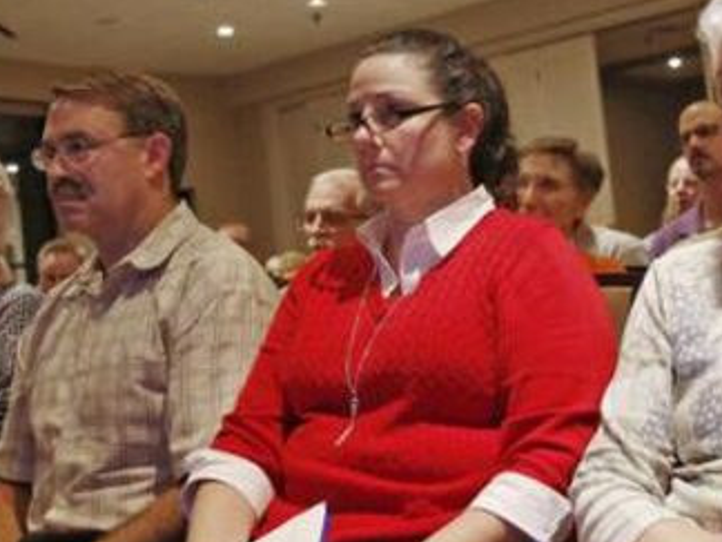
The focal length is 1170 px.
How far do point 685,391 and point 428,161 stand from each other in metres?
0.55

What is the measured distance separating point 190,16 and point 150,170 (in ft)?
26.8

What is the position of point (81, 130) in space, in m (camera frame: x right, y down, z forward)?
(-0.47, -0.24, 2.10)

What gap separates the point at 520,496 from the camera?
135 centimetres

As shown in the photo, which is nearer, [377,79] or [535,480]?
[535,480]

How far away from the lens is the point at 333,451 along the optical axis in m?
1.58

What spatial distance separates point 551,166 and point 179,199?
174 centimetres

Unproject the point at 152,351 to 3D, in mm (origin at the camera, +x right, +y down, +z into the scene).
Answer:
(-325, 127, 1959)

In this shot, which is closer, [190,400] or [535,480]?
[535,480]

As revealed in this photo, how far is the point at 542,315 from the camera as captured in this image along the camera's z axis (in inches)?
57.6

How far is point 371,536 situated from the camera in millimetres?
1469

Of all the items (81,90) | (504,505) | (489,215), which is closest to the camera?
(504,505)

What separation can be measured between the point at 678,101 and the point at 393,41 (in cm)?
1068

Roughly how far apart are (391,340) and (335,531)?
0.25m

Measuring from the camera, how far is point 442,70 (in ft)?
5.52

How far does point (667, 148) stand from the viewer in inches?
454

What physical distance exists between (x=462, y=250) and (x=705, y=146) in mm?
2078

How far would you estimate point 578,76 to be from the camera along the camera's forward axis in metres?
10.2

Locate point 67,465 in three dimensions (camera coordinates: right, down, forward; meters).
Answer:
(-0.46, 0.31, 1.98)

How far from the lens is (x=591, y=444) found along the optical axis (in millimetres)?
1320

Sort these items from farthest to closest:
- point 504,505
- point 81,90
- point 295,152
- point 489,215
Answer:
1. point 295,152
2. point 81,90
3. point 489,215
4. point 504,505

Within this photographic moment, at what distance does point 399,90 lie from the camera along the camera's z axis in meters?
1.66
